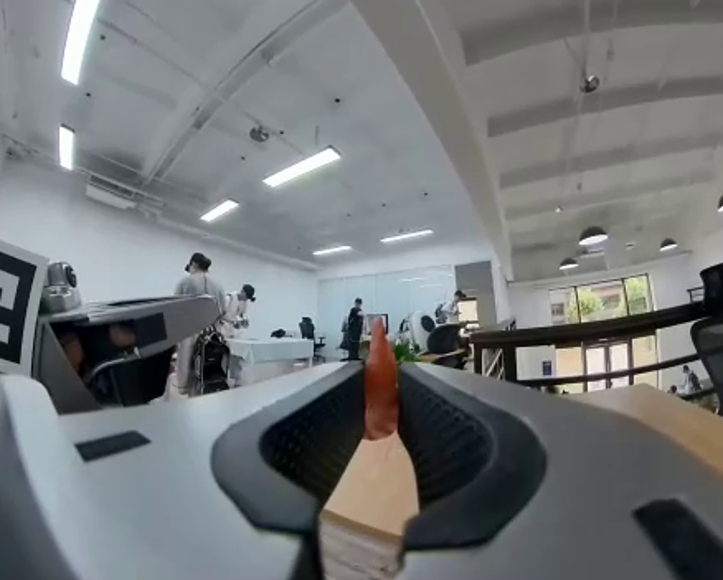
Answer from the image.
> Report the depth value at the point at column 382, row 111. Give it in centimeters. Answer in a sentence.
The point at column 382, row 111 appears at a camera distance of 283.0 cm.
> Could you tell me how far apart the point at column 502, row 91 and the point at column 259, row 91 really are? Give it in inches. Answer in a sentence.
distance from the point at column 502, row 91 to the point at column 259, row 91 is roughly 125.0 in
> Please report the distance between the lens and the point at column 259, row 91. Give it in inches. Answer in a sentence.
Relative to the camera, the point at column 259, row 91 sits at a depth of 95.3 in.
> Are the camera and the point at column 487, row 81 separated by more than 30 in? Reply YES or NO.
YES
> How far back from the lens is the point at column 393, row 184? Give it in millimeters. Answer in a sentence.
The distance between the lens and the point at column 393, row 184 is 4722 mm.
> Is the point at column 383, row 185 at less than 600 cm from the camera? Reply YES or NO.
YES
